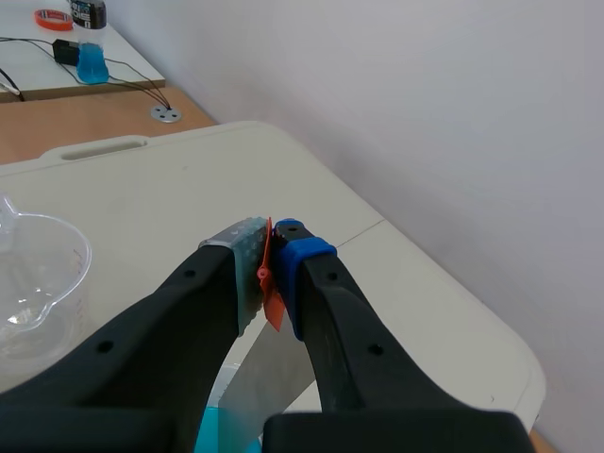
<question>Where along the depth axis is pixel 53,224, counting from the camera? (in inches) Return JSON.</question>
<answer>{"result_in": 10.5}</answer>
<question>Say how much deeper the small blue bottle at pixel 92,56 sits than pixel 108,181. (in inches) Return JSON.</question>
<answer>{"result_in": 17.9}</answer>
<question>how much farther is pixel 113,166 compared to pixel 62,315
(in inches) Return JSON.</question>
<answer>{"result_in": 7.3}</answer>
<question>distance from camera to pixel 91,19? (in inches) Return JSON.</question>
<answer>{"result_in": 31.4}</answer>
